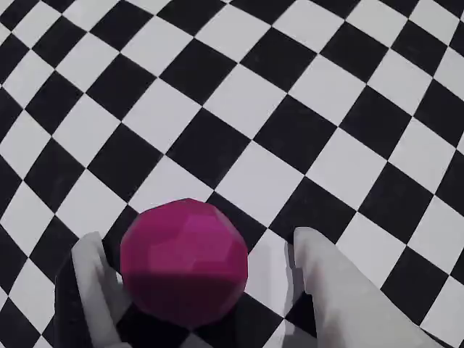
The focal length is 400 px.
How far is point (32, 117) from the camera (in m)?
0.127
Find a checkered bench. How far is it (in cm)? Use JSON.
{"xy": [239, 94], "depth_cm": 13.1}
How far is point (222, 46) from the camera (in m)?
0.136
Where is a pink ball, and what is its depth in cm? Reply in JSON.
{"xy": [183, 262], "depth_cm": 8.6}
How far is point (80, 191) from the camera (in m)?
0.122
